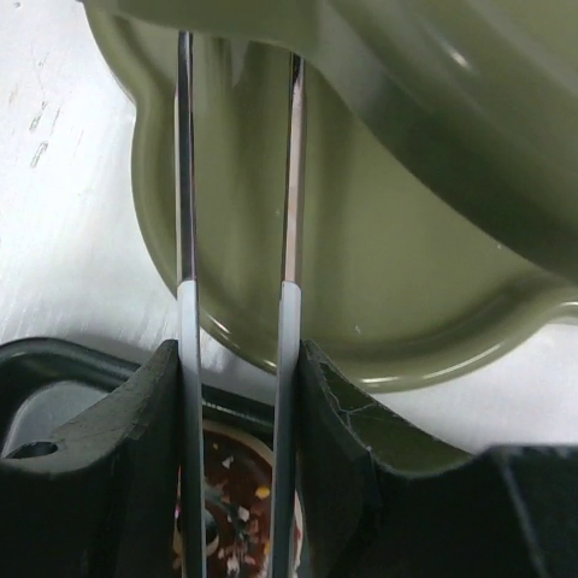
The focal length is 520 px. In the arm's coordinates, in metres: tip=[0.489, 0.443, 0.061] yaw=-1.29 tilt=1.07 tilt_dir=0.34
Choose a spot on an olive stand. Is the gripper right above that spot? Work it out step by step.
Olive stand: at (364, 277)
Going straight down, the gripper lands at: (249, 354)
Gap right in the picture ≈ 0.040 m
Gap up in the picture ≈ 0.027 m
Picture right, in the arm's axes = (cos(yaw), sin(yaw)) = (cos(-1.29), sin(-1.29)) = (0.277, -0.961)
Picture up, in the arm's axes = (-sin(yaw), cos(yaw)) = (0.961, 0.277)
Move = gap right * picture right + gap up * picture up = 0.040 * (0.277, -0.961) + 0.027 * (0.961, 0.277) = (0.037, -0.031) m
Target = tip + move = (0.489, 0.443) + (0.037, -0.031) = (0.526, 0.412) m
Distance to move = sqrt(0.037^2 + (-0.031)^2) = 0.048 m
Lined up (within 0.02 m)? 0.048 >= 0.02, so no
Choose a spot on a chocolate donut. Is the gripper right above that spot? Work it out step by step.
Chocolate donut: at (239, 506)
Going straight down, the gripper lands at: (249, 354)
Gap right in the picture ≈ -0.002 m
Gap up in the picture ≈ -0.045 m
Picture right, in the arm's axes = (cos(yaw), sin(yaw)) = (cos(-1.29), sin(-1.29)) = (0.277, -0.961)
Picture up, in the arm's axes = (-sin(yaw), cos(yaw)) = (0.961, 0.277)
Move = gap right * picture right + gap up * picture up = -0.002 * (0.277, -0.961) + (-0.045) * (0.961, 0.277) = (-0.044, -0.011) m
Target = tip + move = (0.489, 0.443) + (-0.044, -0.011) = (0.445, 0.432) m
Distance to move = sqrt((-0.044)^2 + (-0.011)^2) = 0.045 m
Lined up (within 0.02 m)? 0.045 >= 0.02, so no
